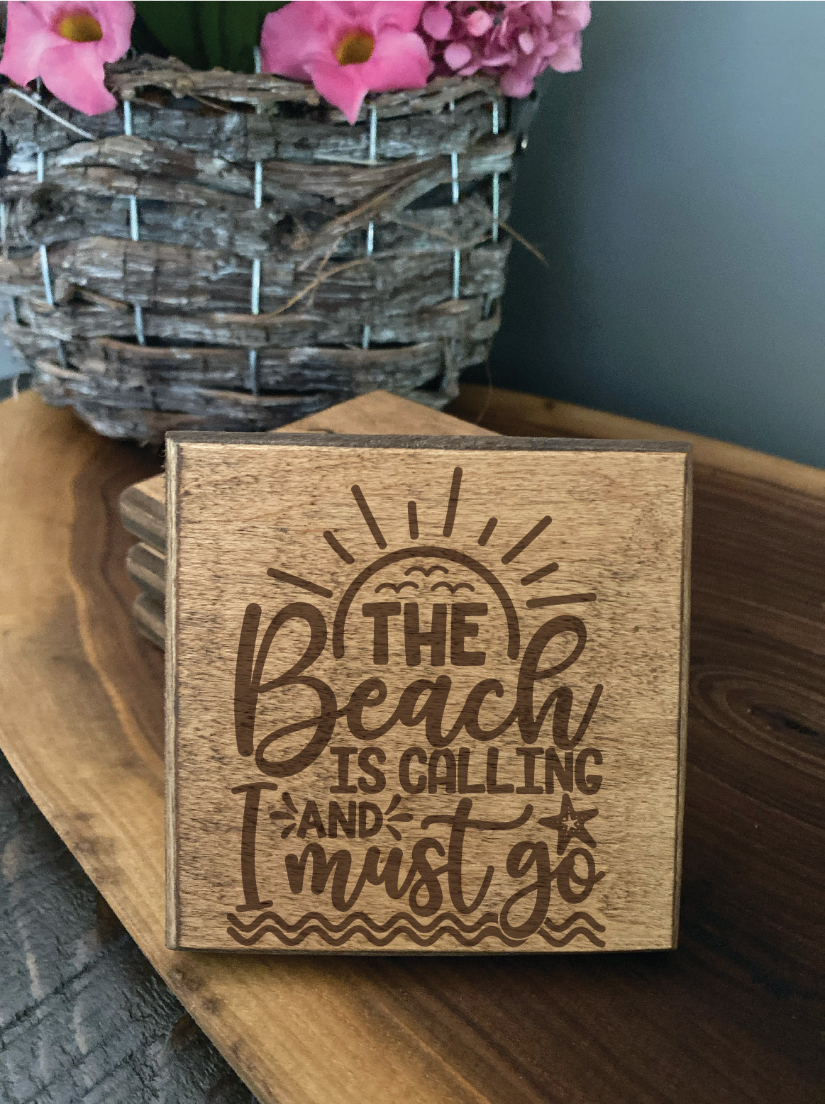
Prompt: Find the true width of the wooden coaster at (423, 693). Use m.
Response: 0.111

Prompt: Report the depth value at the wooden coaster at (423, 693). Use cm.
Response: 25.4

